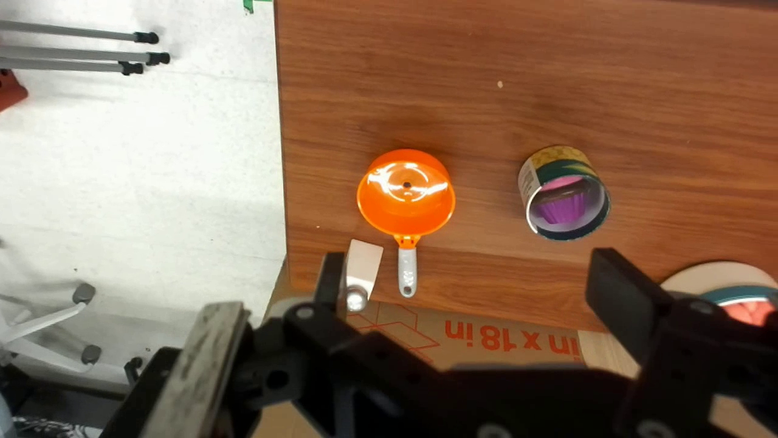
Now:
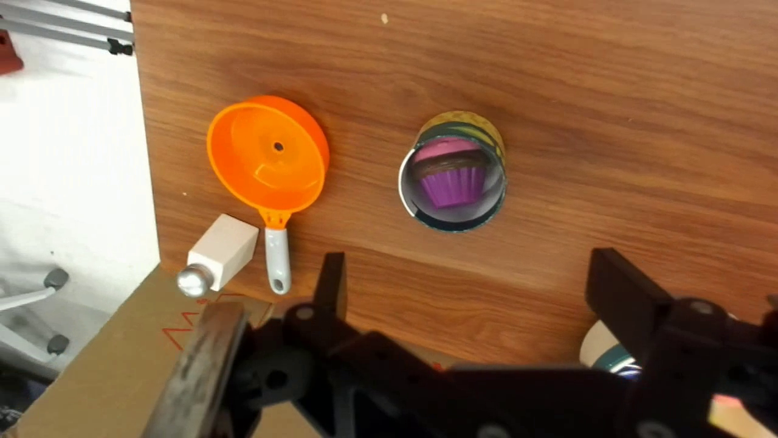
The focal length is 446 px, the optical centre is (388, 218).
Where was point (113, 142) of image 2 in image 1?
[129, 157]
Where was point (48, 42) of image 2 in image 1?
[50, 67]
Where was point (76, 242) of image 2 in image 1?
[100, 256]
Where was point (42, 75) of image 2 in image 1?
[49, 101]
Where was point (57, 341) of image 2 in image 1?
[90, 351]
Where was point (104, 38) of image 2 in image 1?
[115, 61]
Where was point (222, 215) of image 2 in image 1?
[353, 240]
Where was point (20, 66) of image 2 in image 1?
[25, 94]
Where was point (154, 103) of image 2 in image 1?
[296, 160]
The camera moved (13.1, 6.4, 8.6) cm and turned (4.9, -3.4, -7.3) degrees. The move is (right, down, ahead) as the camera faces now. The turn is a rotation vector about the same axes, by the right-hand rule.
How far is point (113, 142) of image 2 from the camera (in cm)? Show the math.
Same point in image 1: (129, 157)
Lens distortion: small
Without the rotation = (129, 157) rotated by (-4.9, 3.4, 7.3) degrees = (173, 167)
Disparity in x = 173 - 113 = 60 px
Pixels from centre = 173 - 388 = -215 px
Depth = (focal length * move right - pixels from centre * move ahead) / disparity = (446 * 13.1 - (-215) * 8.6) / 60 = (5842.6 - (-1849)) / 60 = 7691.6 / 60 = 128.2 cm
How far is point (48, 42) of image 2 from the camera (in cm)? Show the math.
Same point in image 1: (50, 67)
Lens distortion: small
Without the rotation = (50, 67) rotated by (-4.9, 3.4, 7.3) degrees = (116, 76)
Disparity in x = 116 - 48 = 68 px
Pixels from centre = 116 - 388 = -272 px
Depth = (focal length * move right - pixels from centre * move ahead) / disparity = (446 * 13.1 - (-272) * 8.6) / 68 = (5842.6 - (-2339.2)) / 68 = 8181.8 / 68 = 120.3 cm
